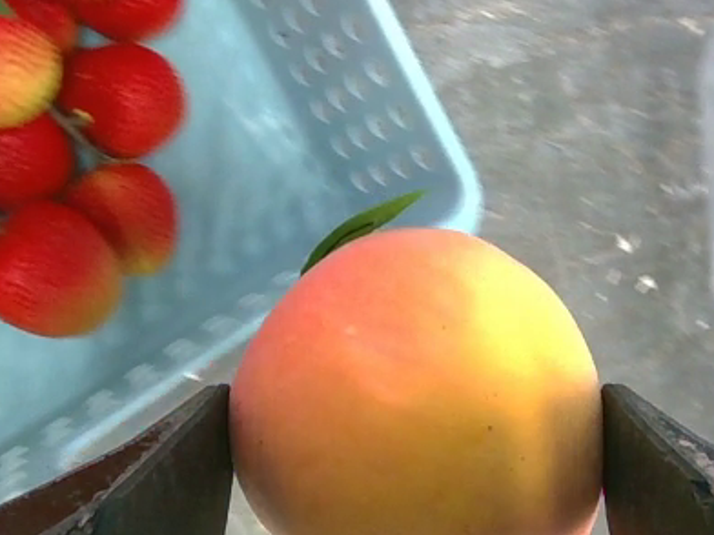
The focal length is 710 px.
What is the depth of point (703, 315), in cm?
38.5
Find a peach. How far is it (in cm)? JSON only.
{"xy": [419, 417], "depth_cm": 11.4}
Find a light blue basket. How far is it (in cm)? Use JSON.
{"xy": [317, 122], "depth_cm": 26.5}
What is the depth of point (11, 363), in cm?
23.3
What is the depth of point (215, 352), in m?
0.215
